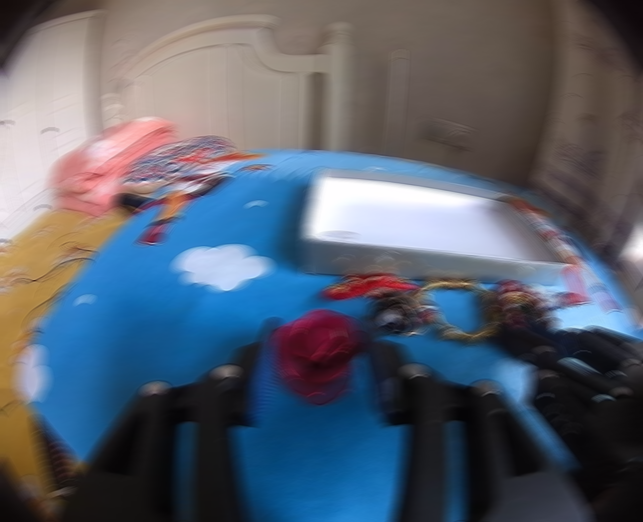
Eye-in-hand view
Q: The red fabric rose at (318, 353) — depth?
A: 98 mm
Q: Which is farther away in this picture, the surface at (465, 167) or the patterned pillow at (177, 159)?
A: The surface at (465, 167)
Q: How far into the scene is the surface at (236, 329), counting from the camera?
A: 153 mm
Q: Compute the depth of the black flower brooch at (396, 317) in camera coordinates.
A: 144 mm
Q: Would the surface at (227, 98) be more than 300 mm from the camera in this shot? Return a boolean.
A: True
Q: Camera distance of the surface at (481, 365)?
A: 130 mm
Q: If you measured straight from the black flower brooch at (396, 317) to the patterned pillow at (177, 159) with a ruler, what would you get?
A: 688 mm
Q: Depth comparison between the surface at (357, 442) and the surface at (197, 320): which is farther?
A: The surface at (197, 320)
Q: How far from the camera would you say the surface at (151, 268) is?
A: 194 mm
